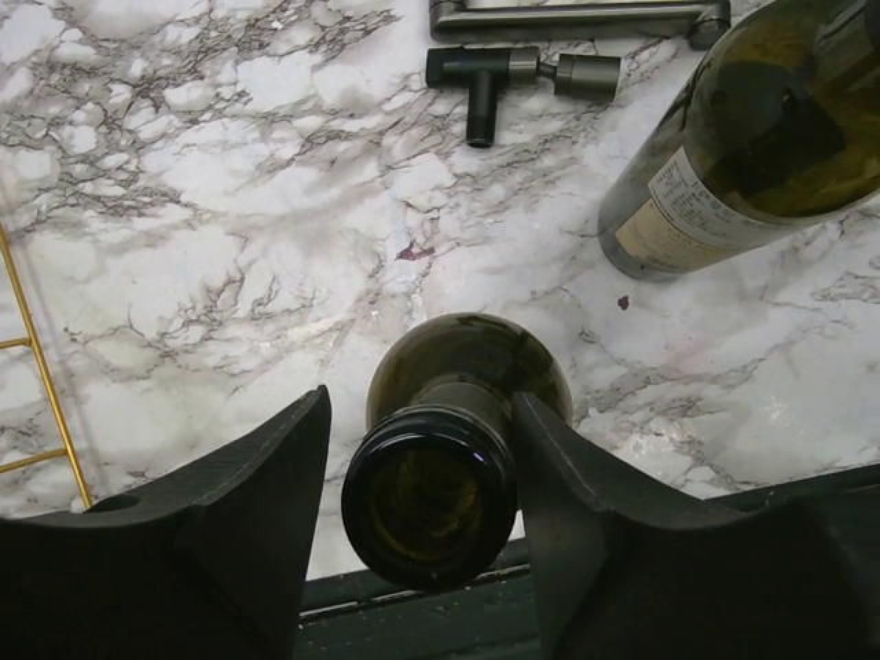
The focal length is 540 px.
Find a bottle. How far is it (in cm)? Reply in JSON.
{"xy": [765, 147], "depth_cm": 16.4}
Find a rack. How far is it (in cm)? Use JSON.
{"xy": [32, 340], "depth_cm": 38.9}
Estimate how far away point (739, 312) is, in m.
0.35
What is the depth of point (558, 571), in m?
0.09
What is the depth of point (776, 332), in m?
0.35
